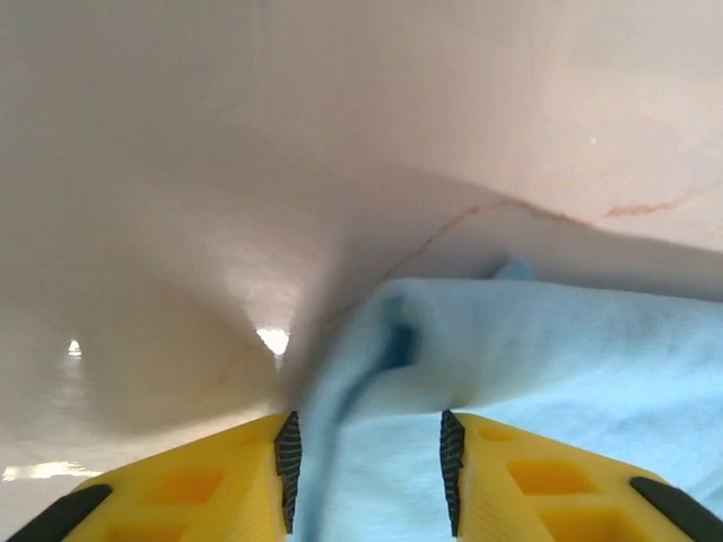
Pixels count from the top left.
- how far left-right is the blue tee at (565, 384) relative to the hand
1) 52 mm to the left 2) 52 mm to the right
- 2
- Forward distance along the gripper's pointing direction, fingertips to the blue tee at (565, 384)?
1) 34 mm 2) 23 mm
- 2
